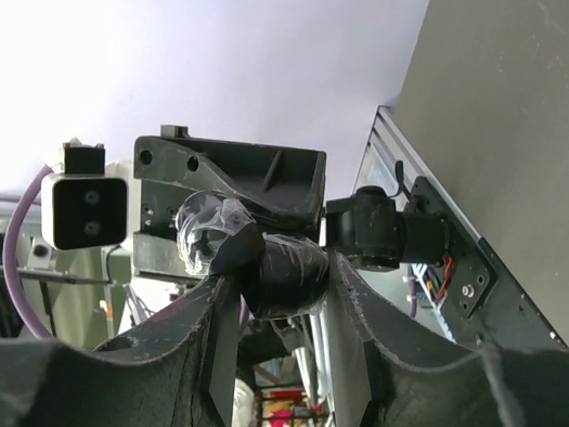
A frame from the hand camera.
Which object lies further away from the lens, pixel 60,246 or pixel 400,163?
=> pixel 400,163
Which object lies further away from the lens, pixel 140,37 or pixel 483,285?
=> pixel 140,37
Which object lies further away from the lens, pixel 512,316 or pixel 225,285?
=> pixel 512,316
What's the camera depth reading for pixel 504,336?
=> ~40.4 cm
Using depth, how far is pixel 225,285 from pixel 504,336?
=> ~38.1 cm
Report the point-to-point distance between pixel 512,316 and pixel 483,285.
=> ~4.2 cm
